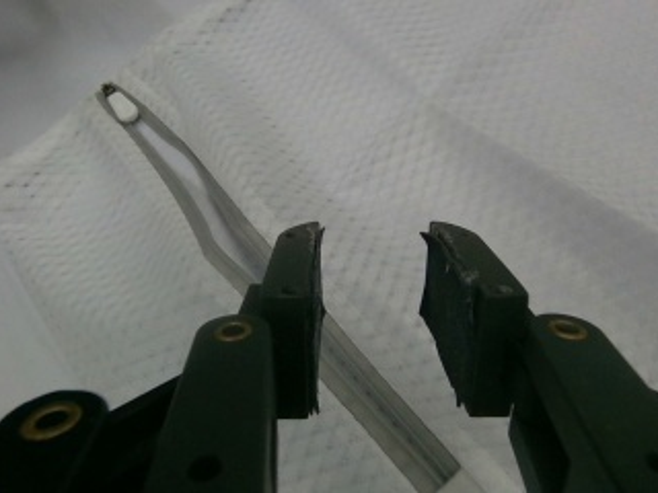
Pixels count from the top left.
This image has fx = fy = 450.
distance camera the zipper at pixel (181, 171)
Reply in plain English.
The camera is separated from the zipper at pixel (181, 171) by 212 mm.

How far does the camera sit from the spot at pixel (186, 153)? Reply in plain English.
The distance from the camera to the spot at pixel (186, 153) is 216 mm.

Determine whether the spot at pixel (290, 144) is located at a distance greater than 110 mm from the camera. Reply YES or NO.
YES

